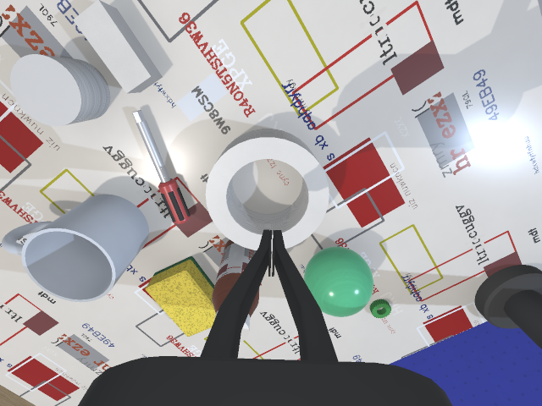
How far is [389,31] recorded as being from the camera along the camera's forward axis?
243 millimetres

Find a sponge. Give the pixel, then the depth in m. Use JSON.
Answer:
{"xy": [185, 295], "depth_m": 0.319}

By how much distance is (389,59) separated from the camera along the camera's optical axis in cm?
25.2

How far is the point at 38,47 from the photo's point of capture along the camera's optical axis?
0.802 feet

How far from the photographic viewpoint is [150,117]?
269 mm

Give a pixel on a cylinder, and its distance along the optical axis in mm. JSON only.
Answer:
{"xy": [59, 90], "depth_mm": 217}

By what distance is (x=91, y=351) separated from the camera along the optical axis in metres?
0.397

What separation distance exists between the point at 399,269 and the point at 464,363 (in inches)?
12.83

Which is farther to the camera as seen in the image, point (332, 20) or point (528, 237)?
point (528, 237)

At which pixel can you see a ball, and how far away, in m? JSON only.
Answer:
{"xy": [339, 281], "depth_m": 0.269}

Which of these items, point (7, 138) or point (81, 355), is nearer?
point (7, 138)

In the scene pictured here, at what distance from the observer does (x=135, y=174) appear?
29.2 centimetres

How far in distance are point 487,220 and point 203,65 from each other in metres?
0.351

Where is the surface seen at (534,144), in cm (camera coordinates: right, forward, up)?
(27.2, 28.5, 6.1)

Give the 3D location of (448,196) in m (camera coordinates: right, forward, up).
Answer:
(0.198, 0.307, 0.007)

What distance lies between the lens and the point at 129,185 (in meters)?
0.297

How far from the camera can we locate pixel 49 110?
0.223 meters

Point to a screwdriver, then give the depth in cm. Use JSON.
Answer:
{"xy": [167, 183], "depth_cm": 27.9}

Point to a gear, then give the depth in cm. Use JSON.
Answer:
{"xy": [382, 311], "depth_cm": 36.8}

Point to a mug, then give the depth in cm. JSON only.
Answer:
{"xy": [75, 255], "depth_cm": 29.8}

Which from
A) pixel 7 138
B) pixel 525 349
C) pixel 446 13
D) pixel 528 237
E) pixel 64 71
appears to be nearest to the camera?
pixel 64 71

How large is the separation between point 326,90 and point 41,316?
0.457 m

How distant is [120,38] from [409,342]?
0.493 metres
